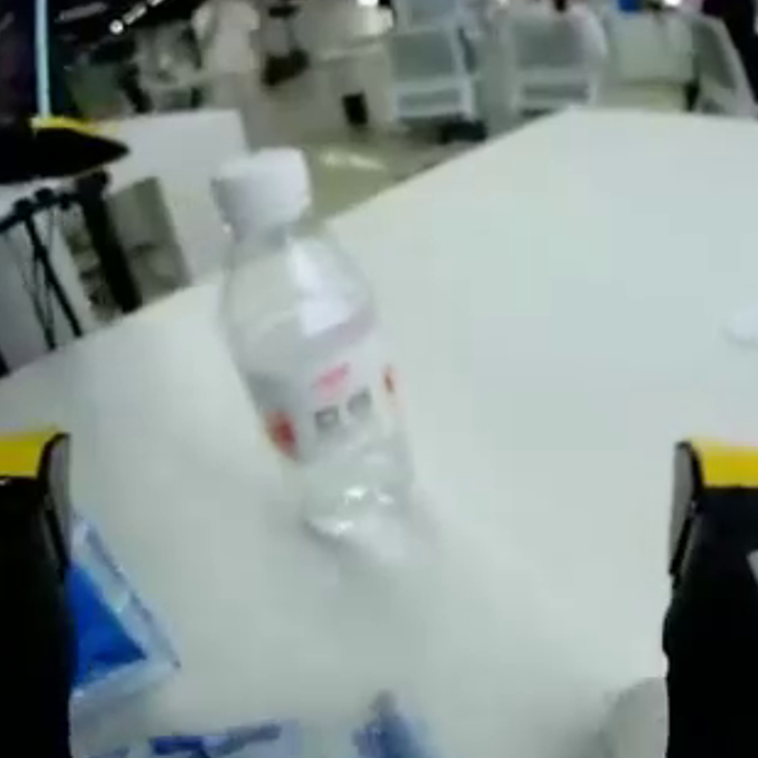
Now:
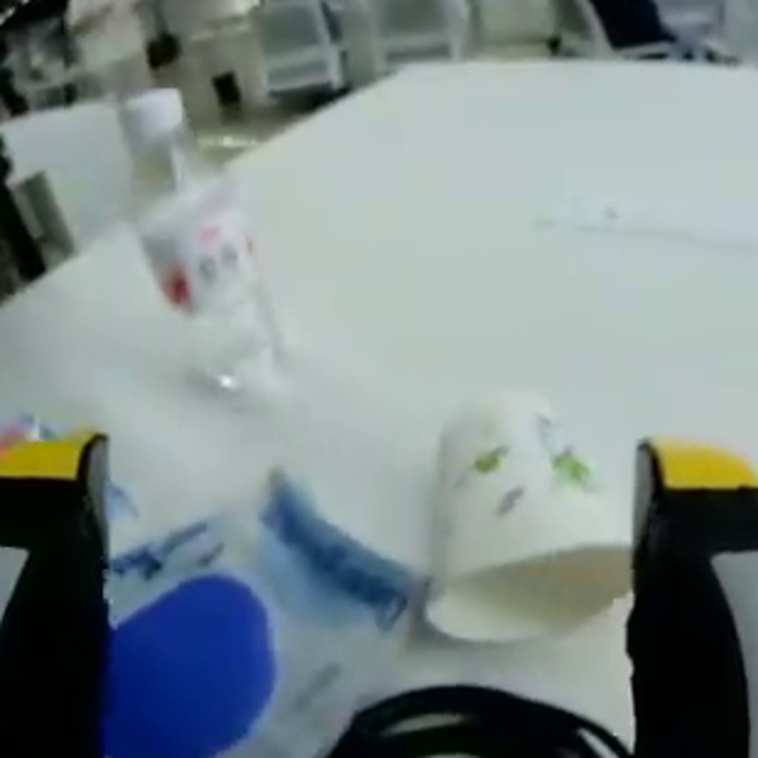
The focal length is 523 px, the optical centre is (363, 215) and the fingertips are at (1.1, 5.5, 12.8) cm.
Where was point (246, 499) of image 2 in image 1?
[338, 711]
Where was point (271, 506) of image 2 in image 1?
[369, 730]
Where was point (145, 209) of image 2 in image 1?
[247, 325]
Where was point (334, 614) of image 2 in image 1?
out of view
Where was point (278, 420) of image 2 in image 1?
[388, 599]
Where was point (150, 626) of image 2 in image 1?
out of view
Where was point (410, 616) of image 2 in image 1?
out of view
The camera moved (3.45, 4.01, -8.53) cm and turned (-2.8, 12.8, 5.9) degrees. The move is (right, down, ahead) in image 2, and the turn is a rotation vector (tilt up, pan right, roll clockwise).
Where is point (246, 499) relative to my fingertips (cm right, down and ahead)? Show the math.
In image 1: (338, 711)
Lens distortion: too large to triangulate
Depth by eye ~ 22.3 cm
Right of the camera ~ -5.7 cm
Down from the camera ~ 13.8 cm
From the fingertips = (right, down, depth) - fingertips = (-5.7, 13.8, 22.3) - (1.1, 5.5, 12.8) = (-6.8, 8.3, 9.5) cm
Would the fingertips close on that exact spot? no
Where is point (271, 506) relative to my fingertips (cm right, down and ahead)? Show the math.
In image 1: (369, 730)
Lens distortion: too large to triangulate
Depth by eye ~ 20.7 cm
Right of the camera ~ -4.2 cm
Down from the camera ~ 13.1 cm
From the fingertips = (right, down, depth) - fingertips = (-4.2, 13.1, 20.7) - (1.1, 5.5, 12.8) = (-5.3, 7.6, 7.9) cm
Would the fingertips close on that exact spot? no
